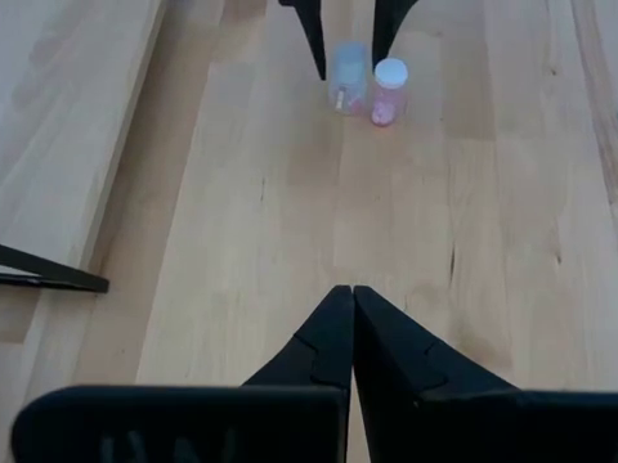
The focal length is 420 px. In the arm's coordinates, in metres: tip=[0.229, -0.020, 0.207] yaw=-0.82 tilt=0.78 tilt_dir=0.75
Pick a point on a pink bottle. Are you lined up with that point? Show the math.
Pink bottle: pixel (392, 70)
Spot straight below the gripper: (327, 385)
Offset right in the image ≈ 0.053 m
Offset up in the image ≈ 0.237 m
Image right, in the arm's axes = (cos(yaw), sin(yaw)) = (cos(-0.82), sin(-0.82)) = (0.682, -0.731)
Image up, in the arm's axes = (-sin(yaw), cos(yaw)) = (0.731, 0.682)
Move = offset right × image right + offset up × image up = 0.053 × (0.682, -0.731) + 0.237 × (0.731, 0.682) = (0.209, 0.123) m
Target = tip + move = (0.229, -0.020) + (0.209, 0.123) = (0.438, 0.103) m
Distance to move = √(0.209² + 0.123²) = 0.243 m
Lined up (within 0.02 m)? 0.243 ≥ 0.02, so no
